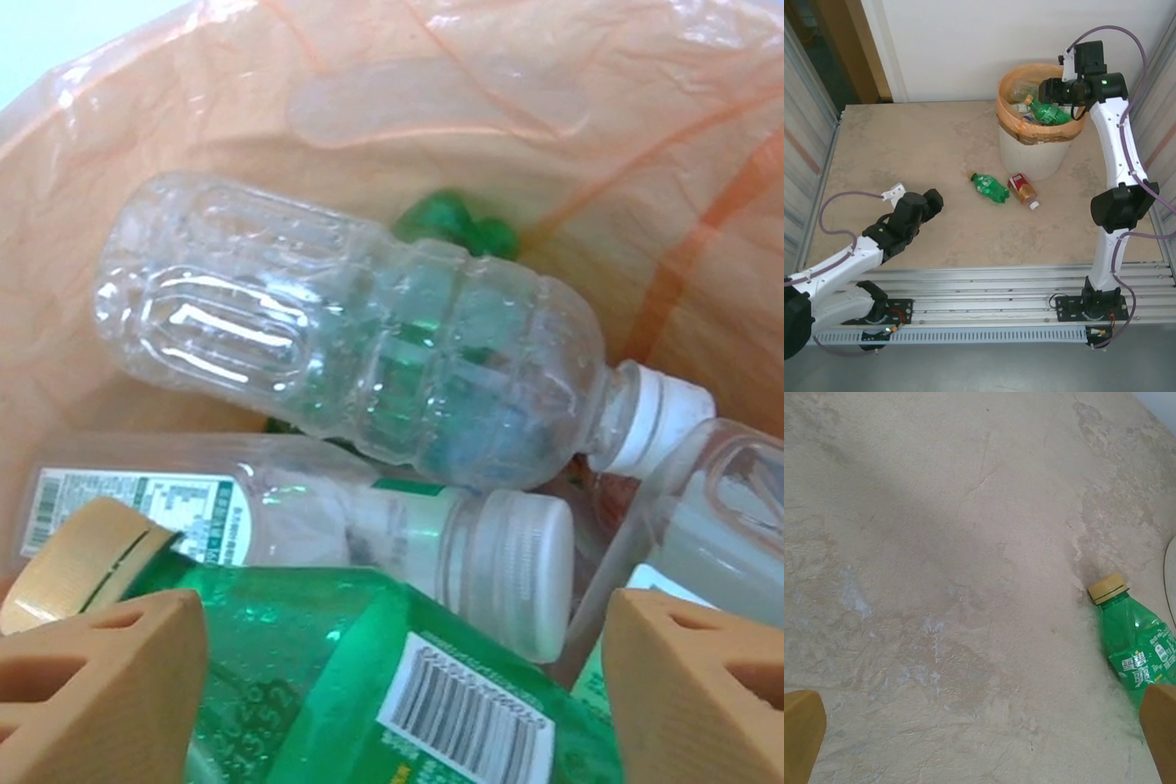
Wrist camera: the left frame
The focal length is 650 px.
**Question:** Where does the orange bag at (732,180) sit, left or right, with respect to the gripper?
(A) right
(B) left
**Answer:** A

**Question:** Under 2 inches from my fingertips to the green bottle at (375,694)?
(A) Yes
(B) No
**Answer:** A

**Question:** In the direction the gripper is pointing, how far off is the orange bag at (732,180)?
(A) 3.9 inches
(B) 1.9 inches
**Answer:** A

